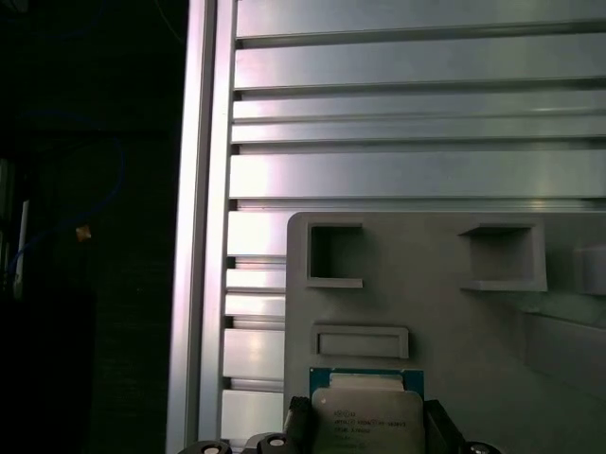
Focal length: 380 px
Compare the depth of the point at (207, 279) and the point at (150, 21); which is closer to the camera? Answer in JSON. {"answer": "point at (207, 279)"}
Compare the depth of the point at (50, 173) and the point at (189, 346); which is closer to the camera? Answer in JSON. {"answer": "point at (189, 346)"}
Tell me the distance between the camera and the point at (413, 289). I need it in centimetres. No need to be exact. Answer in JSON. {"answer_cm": 24}
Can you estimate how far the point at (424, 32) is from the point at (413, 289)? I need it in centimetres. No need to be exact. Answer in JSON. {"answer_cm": 18}
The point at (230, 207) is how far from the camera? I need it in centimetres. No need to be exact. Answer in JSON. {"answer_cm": 25}
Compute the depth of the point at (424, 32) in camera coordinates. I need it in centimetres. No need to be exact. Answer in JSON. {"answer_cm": 26}
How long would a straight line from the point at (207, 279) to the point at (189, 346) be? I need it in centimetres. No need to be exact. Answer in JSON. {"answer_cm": 5}
